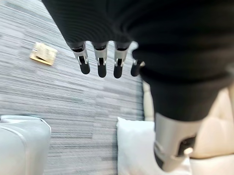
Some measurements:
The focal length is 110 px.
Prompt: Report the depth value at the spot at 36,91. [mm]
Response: Close to 549 mm.

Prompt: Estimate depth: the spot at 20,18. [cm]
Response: Roughly 56.2 cm.

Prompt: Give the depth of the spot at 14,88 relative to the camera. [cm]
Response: Roughly 50.5 cm from the viewpoint.

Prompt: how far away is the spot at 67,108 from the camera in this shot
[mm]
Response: About 618 mm from the camera.

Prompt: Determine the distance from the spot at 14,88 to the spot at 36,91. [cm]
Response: About 7.9 cm.

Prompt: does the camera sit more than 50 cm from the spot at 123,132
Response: yes

